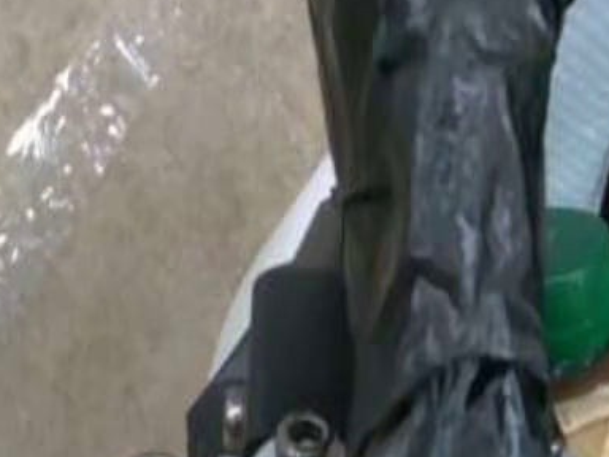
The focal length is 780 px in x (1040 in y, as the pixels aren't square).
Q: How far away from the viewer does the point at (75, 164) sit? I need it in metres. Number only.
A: 0.442
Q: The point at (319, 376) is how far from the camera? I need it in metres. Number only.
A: 0.107
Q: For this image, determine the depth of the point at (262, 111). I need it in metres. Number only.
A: 0.490
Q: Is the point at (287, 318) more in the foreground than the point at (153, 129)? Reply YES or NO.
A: YES
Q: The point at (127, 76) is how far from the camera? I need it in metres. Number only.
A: 0.470
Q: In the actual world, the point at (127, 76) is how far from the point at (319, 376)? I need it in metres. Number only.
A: 0.388
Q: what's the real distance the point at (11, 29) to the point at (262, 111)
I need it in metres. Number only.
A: 0.153
